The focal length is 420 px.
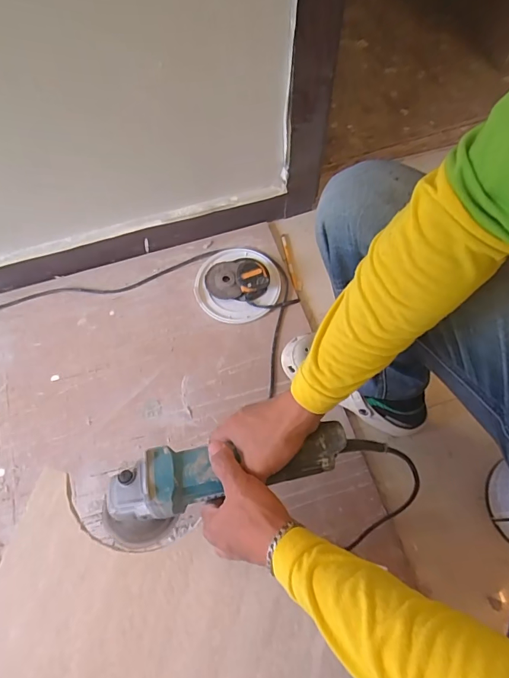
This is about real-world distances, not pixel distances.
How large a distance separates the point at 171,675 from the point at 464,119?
1239 millimetres

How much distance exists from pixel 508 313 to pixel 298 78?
1.570 ft

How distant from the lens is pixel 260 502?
1.226 feet

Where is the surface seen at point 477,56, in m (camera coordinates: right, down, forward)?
(0.589, -0.748, 1.104)

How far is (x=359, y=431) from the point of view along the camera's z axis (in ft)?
2.49

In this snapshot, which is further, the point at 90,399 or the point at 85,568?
the point at 90,399

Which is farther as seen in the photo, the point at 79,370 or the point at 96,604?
the point at 79,370

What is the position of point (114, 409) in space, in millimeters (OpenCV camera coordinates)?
(-255, 129, 761)

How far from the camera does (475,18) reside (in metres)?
1.11

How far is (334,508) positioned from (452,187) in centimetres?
53.5

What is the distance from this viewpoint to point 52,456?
739 mm

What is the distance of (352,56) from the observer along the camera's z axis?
1149mm

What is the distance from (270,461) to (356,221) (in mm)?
244

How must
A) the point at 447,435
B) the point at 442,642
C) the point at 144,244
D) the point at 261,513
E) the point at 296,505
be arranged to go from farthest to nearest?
1. the point at 144,244
2. the point at 447,435
3. the point at 296,505
4. the point at 261,513
5. the point at 442,642

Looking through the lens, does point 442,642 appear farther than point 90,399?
No

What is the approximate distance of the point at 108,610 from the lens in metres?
0.45

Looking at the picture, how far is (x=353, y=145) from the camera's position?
100.3 cm

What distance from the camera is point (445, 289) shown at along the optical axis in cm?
33.6

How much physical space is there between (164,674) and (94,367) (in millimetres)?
517

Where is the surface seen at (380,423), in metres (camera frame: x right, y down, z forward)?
(0.218, 0.146, 0.721)

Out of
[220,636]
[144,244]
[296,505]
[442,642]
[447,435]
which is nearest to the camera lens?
[442,642]

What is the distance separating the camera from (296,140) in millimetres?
745

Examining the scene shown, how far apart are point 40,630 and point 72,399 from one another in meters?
0.41
